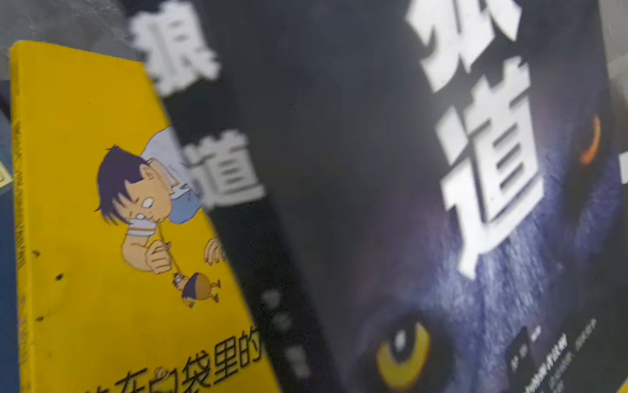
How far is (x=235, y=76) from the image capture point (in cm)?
6.8

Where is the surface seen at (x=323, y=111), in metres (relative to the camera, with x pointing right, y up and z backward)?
(0.002, 0.014, -0.080)

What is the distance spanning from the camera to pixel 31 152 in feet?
0.648

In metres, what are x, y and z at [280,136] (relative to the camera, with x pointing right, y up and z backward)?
(-0.005, 0.009, -0.074)

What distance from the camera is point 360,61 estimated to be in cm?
8.5

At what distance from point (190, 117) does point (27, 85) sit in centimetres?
17.7

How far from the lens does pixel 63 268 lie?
19.1 centimetres

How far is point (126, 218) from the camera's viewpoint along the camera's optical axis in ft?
0.705

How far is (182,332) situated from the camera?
0.704 ft

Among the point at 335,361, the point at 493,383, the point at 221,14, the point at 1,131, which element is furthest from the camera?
the point at 1,131

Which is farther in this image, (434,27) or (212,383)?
(212,383)

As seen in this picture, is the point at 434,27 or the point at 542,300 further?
the point at 542,300

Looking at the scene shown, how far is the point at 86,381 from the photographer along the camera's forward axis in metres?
0.184

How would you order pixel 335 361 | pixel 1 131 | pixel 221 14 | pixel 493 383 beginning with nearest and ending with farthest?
pixel 221 14, pixel 335 361, pixel 493 383, pixel 1 131

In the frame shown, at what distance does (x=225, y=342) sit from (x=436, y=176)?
155mm

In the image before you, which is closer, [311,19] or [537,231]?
[311,19]

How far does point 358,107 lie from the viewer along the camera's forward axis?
8.6 centimetres

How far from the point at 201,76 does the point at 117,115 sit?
181 millimetres

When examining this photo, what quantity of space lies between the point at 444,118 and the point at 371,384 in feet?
0.186

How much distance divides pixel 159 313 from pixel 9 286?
0.058 m

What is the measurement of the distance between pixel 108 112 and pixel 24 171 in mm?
47

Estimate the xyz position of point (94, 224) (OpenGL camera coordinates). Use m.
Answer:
(-0.094, -0.010, -0.205)

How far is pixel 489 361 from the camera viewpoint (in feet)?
0.436
